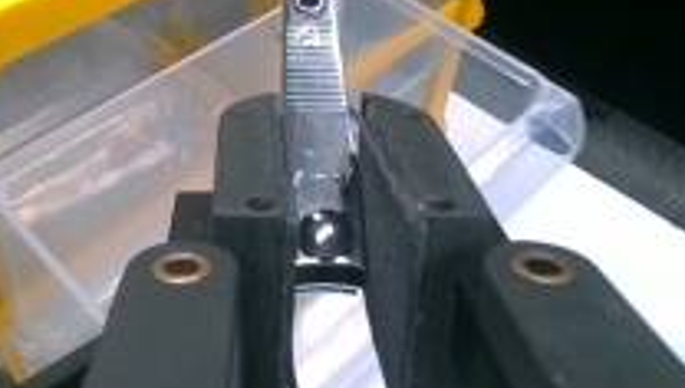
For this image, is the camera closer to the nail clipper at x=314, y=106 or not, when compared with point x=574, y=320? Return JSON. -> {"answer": false}
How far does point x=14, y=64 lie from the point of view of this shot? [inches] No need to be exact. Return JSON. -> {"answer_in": 7}
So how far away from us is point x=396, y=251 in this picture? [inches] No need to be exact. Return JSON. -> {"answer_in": 3}
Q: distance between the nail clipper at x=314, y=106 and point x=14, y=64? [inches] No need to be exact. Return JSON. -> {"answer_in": 4}
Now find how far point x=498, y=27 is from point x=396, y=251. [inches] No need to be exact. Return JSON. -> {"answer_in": 60}
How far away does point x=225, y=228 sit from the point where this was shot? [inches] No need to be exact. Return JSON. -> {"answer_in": 3}
